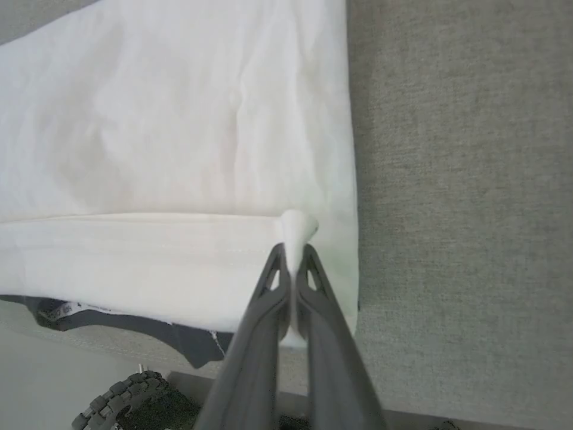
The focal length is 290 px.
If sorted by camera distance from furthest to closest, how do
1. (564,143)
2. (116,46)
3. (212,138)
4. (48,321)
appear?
1. (48,321)
2. (116,46)
3. (212,138)
4. (564,143)

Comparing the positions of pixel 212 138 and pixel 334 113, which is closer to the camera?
pixel 334 113

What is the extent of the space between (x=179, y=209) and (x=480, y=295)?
145 mm

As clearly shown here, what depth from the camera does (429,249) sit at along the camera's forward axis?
0.411 ft

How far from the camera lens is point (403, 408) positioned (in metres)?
0.13

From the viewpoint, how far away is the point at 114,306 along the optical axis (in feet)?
0.56

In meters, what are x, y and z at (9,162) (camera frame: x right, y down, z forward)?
(-0.187, -0.036, 0.196)

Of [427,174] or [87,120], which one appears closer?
[427,174]

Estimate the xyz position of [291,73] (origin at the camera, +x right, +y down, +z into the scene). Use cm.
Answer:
(0.2, -6.1, 12.7)

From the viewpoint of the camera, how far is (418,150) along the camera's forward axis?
4.94 inches

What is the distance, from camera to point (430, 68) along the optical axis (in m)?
0.12

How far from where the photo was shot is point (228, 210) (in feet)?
0.47

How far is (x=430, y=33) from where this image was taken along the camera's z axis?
12.4cm

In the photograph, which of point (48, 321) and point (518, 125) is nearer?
point (518, 125)

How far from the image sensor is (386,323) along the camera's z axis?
0.441ft

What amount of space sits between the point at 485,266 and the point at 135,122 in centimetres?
18.6

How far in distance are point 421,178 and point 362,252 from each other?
0.138ft

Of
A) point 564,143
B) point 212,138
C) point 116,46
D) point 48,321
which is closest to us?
point 564,143

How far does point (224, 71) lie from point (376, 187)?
3.60 inches

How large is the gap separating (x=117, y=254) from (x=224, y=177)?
7.9cm

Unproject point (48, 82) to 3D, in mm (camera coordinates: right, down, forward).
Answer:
(-155, -86, 188)

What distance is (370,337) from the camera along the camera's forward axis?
0.14 m

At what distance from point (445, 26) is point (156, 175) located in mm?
155
